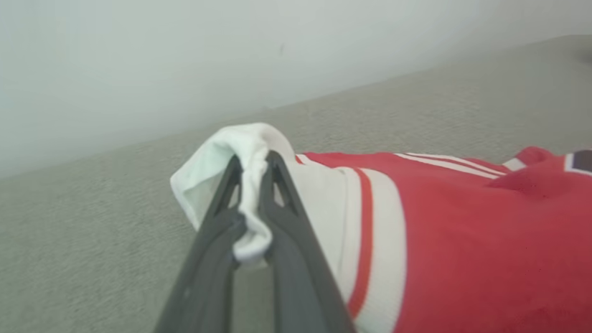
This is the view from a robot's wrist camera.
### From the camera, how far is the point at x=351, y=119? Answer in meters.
The camera is 0.322 meters from the point at x=351, y=119.

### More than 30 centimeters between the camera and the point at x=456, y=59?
yes

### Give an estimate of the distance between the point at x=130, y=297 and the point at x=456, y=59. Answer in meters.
I'd say 0.638 meters.

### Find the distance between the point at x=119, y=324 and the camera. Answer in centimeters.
It's 16.7 centimeters away.

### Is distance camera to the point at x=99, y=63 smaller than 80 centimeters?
yes

